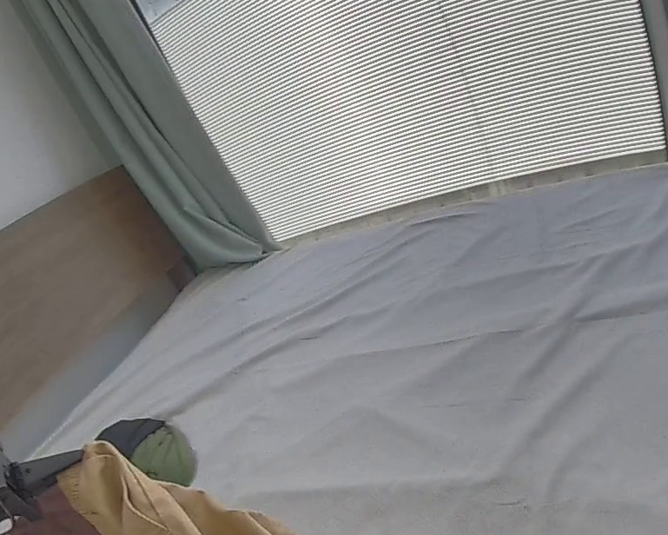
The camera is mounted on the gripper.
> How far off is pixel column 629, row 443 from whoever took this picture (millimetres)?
Pixel column 629, row 443 sits about 383 mm away.
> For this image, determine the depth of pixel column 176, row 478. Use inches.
About 23.2 in from the camera.
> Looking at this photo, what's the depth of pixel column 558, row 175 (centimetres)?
Roughly 127.5 cm from the viewpoint.
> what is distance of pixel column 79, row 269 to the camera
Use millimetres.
Depth: 1223 mm.
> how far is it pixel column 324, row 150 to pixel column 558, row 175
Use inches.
About 27.4 in.
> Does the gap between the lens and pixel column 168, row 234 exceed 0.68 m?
yep
